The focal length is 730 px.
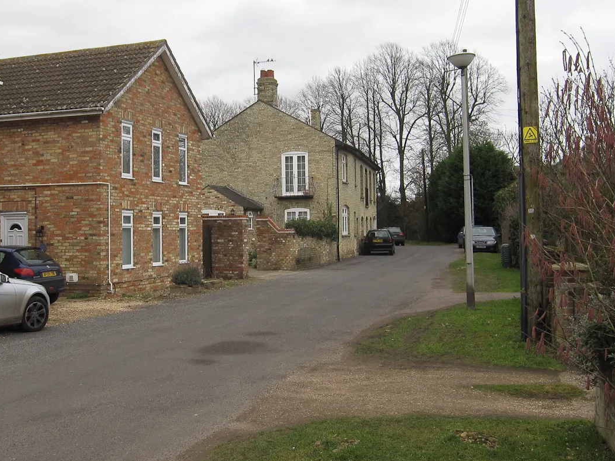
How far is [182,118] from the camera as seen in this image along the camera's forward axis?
2548cm

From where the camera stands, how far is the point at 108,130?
68.2 feet

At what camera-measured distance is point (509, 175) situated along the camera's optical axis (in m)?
57.7

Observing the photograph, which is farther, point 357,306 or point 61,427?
point 357,306

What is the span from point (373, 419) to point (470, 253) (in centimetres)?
978

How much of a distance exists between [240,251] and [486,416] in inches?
837

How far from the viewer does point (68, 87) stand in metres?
21.8

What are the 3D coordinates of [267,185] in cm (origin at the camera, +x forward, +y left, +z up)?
(4400, 239, 270)

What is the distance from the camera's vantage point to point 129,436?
6963mm

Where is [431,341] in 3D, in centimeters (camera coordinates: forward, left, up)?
(1230, -201, -181)

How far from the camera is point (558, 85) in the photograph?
208 inches

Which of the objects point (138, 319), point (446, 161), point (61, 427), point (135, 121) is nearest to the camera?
point (61, 427)

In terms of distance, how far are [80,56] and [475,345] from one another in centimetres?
1726

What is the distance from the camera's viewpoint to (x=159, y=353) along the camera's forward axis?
1138 centimetres

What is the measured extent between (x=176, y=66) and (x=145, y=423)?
18719mm

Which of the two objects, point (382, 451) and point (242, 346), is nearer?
point (382, 451)

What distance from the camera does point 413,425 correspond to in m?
6.91

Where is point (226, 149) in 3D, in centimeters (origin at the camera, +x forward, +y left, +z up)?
(4486, 497, 501)

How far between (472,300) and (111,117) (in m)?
11.4

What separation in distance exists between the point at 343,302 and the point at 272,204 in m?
25.5

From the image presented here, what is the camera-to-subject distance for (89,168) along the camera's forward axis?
20569 millimetres

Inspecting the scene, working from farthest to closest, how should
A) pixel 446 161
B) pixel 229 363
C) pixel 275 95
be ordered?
1. pixel 446 161
2. pixel 275 95
3. pixel 229 363
